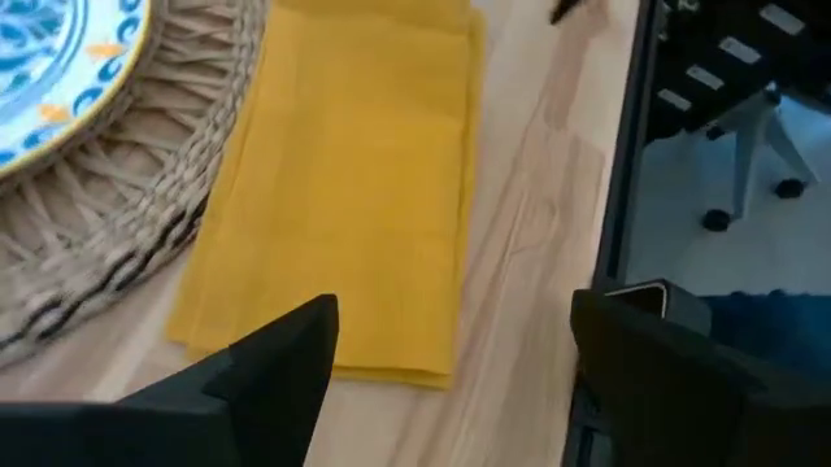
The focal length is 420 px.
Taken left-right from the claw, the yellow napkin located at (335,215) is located 4.9 centimeters left.
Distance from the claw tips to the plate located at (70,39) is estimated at 20.8 centimeters.
